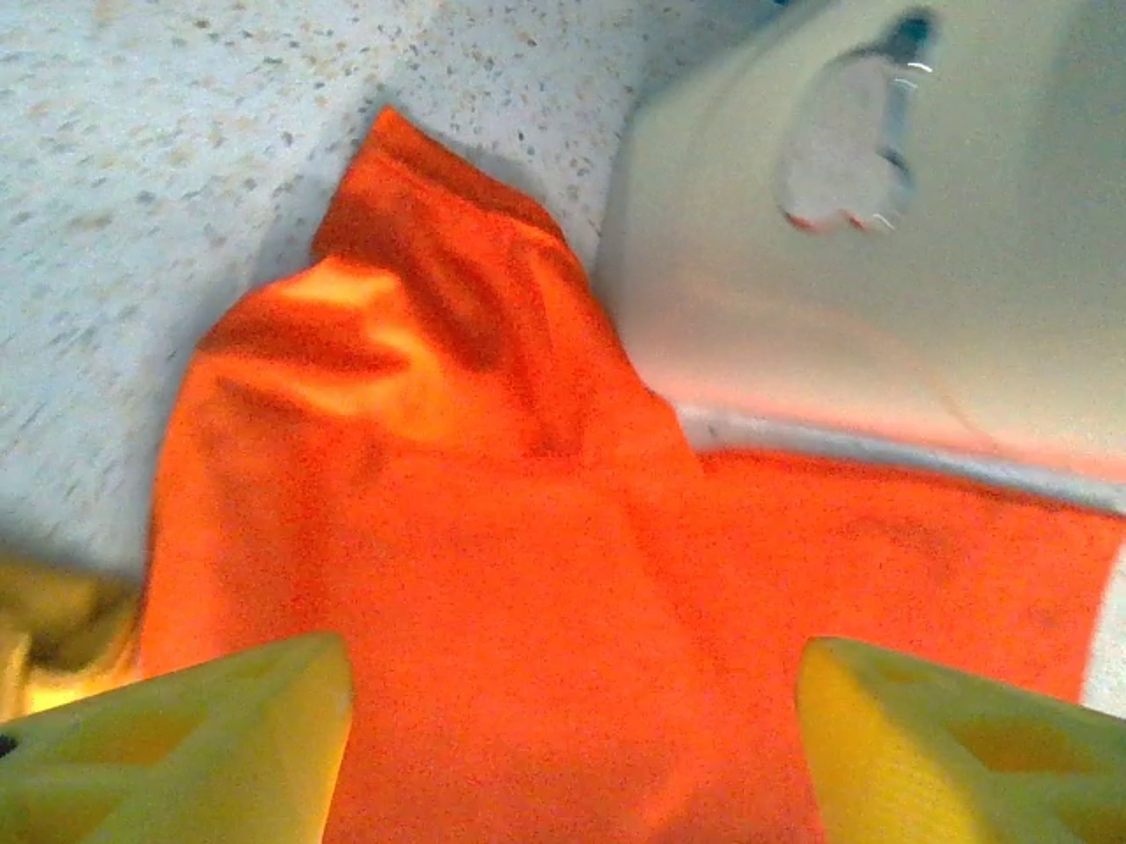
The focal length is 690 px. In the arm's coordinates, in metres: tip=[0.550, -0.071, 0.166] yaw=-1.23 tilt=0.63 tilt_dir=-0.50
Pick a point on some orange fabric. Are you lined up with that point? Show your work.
Orange fabric: pixel (419, 461)
Spot straight below the gripper: (362, 499)
Error right in the image ≈ 0.019 m
Error up in the image ≈ 0.011 m
Image right, in the arm's axes = (cos(yaw), sin(yaw)) = (cos(-1.23), sin(-1.23)) = (0.334, -0.942)
Image up, in the arm's axes = (-sin(yaw), cos(yaw)) = (0.942, 0.334)
Move = error right × image right + error up × image up = 0.019 × (0.334, -0.942) + 0.011 × (0.942, 0.334) = (0.017, -0.014) m
Goal = tip + move = (0.550, -0.071) + (0.017, -0.014) = (0.567, -0.085) m
Distance to move = √(0.017² + (-0.014)²) = 0.022 m
Lined up (within 0.02 m)? 0.022 ≥ 0.02, so no
